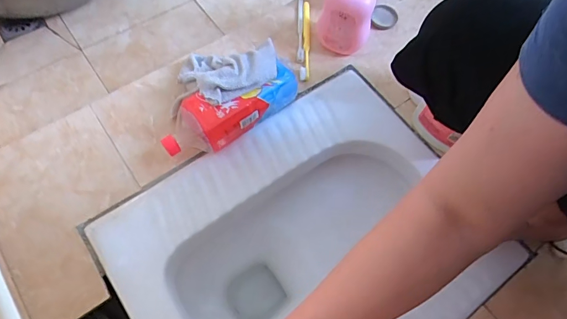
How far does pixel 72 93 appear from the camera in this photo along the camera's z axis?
2.898 feet

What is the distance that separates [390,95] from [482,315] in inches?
14.49

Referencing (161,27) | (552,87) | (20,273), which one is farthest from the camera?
(161,27)

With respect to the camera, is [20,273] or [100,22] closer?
[20,273]

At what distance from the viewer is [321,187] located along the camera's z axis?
66.4 centimetres

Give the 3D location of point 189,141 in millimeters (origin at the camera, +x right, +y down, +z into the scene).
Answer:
(-140, -26, 571)

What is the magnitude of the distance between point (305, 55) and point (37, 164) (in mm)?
479

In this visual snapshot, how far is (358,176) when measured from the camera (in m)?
0.664

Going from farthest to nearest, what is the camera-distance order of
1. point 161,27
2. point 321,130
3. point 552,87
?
point 161,27 → point 321,130 → point 552,87

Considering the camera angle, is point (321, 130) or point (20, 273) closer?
point (20, 273)

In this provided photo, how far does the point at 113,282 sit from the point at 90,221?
9.8cm

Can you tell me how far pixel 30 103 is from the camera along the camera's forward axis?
85.1 cm

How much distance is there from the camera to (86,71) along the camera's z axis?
0.904 m

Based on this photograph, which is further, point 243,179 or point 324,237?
point 324,237

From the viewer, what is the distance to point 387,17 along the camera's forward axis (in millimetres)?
751

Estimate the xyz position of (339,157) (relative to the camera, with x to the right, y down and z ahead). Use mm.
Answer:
(96, -4, 655)

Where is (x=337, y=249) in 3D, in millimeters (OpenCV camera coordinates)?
(97, 162, 693)

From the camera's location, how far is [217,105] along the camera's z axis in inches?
22.35

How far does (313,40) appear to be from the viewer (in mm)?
721

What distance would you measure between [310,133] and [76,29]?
0.713 meters

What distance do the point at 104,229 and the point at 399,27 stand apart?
622 millimetres

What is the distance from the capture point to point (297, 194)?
663 mm

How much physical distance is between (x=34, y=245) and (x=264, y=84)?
0.396 meters
